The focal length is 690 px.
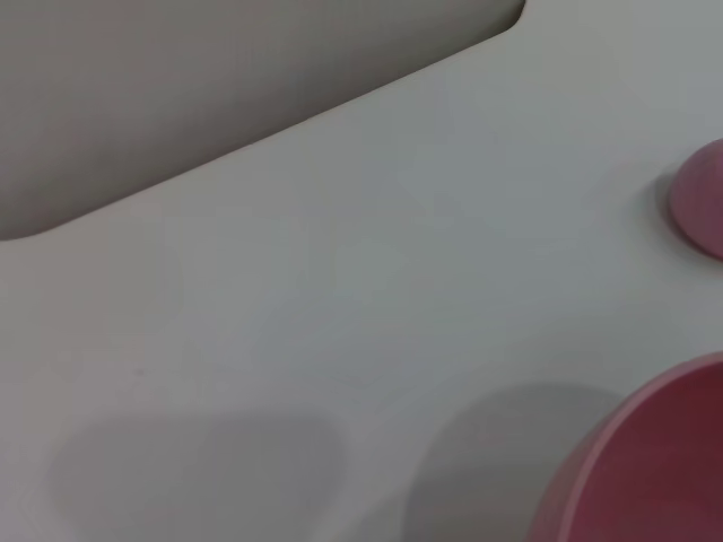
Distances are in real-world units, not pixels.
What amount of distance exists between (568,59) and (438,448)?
270mm

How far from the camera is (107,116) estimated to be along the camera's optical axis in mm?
322

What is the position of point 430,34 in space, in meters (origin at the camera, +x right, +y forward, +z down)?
(0.047, 0.427, -0.148)

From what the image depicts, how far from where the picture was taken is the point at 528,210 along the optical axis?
34.9cm

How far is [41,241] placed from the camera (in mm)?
313

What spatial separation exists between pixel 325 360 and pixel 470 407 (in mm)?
63

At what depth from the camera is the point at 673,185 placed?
35.2 centimetres

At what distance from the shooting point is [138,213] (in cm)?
32.6

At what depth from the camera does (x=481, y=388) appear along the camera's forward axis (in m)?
0.288

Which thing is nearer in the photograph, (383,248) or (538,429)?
(538,429)

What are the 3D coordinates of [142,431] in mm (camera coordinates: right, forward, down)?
(-81, 265, 61)

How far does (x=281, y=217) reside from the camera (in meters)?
0.333

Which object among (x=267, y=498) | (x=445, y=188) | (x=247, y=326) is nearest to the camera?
(x=267, y=498)

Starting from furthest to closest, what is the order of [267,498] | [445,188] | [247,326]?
1. [445,188]
2. [247,326]
3. [267,498]

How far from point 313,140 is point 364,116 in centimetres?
3.4

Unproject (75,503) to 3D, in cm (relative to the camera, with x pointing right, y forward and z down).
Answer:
(-10.0, 24.8, 8.2)

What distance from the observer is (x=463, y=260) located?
12.88 inches

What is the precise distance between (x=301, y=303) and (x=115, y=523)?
11.4 cm

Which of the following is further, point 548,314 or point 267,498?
point 548,314

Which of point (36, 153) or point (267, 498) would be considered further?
point (36, 153)

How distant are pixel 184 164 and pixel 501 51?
20.3 centimetres

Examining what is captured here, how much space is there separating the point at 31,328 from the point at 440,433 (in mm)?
173

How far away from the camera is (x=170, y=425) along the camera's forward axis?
0.268 meters
